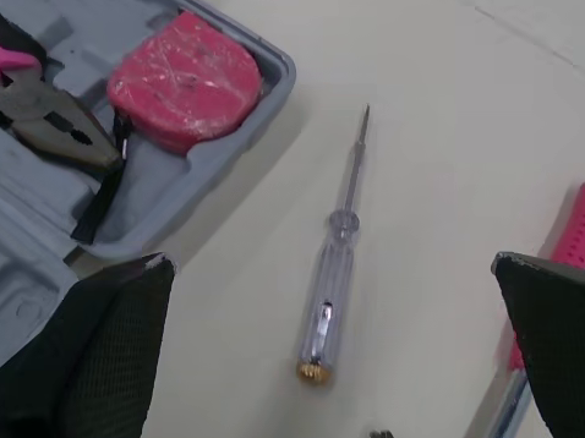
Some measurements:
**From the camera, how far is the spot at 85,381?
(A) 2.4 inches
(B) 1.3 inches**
(A) 2.4 inches

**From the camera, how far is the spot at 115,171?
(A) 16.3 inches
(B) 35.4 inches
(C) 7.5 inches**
(C) 7.5 inches

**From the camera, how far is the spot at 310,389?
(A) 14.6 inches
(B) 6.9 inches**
(B) 6.9 inches

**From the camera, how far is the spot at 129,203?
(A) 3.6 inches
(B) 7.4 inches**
(B) 7.4 inches

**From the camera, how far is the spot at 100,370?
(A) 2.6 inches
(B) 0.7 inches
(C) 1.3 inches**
(A) 2.6 inches

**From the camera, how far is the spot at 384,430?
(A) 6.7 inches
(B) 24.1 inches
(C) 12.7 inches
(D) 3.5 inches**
(A) 6.7 inches

